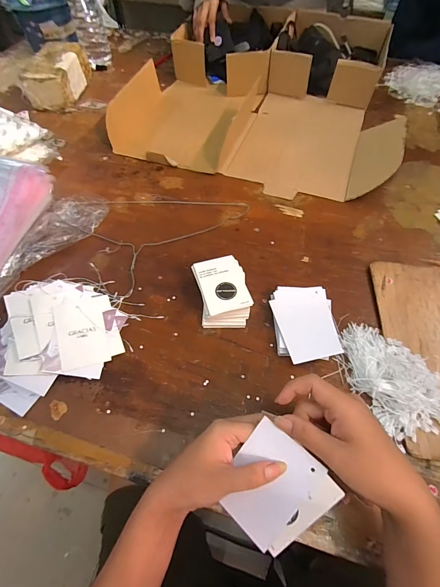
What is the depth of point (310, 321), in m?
0.428
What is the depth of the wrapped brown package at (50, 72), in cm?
79.8
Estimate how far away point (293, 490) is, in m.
0.288
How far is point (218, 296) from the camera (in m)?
0.431
